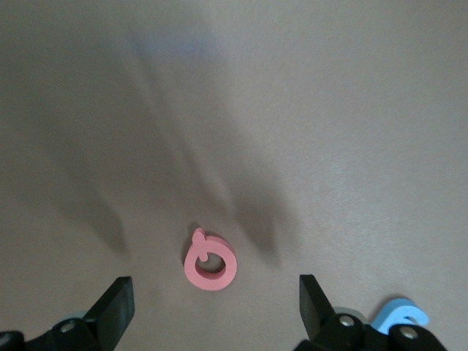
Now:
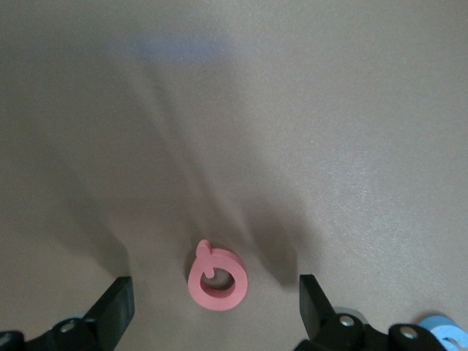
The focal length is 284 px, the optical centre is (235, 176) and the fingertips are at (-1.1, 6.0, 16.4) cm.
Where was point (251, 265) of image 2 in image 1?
[240, 250]
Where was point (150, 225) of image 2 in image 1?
[151, 213]
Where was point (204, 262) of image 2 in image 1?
[199, 248]
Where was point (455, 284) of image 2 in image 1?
[416, 271]
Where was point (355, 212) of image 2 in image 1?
[332, 206]
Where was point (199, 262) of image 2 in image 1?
[195, 247]
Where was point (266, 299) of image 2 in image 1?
[253, 281]
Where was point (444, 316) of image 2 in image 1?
[407, 299]
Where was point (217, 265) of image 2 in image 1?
[210, 250]
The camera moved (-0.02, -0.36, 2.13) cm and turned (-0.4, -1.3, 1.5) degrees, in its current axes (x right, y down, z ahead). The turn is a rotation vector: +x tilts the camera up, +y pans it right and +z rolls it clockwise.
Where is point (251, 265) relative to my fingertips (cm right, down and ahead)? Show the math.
Match in image 1: (240, 250)
Lens distortion: small
With the camera's turn undone = (240, 250) rotated by (0.4, 1.3, -1.5) degrees = (248, 248)
Parallax in y = 248 - 265 = -17 px
Pixels from centre = 248 - 176 = 72 px
Depth = (focal length × move down - pixels from centre × move ahead) / parallax = (284 × (-0.36) - 72 × 2.13) / (-17) = (-102.24 - 153.36) / (-17) = -255.6 / (-17) = 15.0 cm
Right of the camera = (x - centre x) × depth / focal length = (251 - 235) × 15.0 / 284 = 0.8 cm
Down from the camera = (y - centre y) × depth / focal length = (265 - 176) × 15.0 / 284 = 4.7 cm
From the fingertips = (right, down, depth) - fingertips = (0.8, 4.7, 15.0) - (-1.1, 6.0, 16.4) = (1.9, -1.3, -1.4) cm
Between the fingers? maybe
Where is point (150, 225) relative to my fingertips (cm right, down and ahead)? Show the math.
Match in image 1: (151, 213)
Lens distortion: small
With the camera's turn undone = (151, 213) rotated by (0.4, 1.3, -1.5) degrees = (159, 213)
Parallax in y = 213 - 225 = -12 px
Pixels from centre = 213 - 176 = 37 px
Depth = (focal length × move down - pixels from centre × move ahead) / parallax = (284 × (-0.36) - 37 × 2.13) / (-12) = (-102.24 - 78.81) / (-12) = -181.05 / (-12) = 15.1 cm
Right of the camera = (x - centre x) × depth / focal length = (150 - 235) × 15.1 / 284 = -4.5 cm
Down from the camera = (y - centre y) × depth / focal length = (225 - 176) × 15.1 / 284 = 2.6 cm
From the fingertips = (right, down, depth) - fingertips = (-4.5, 2.6, 15.1) - (-1.1, 6.0, 16.4) = (-3.4, -3.4, -1.3) cm
Between the fingers? no
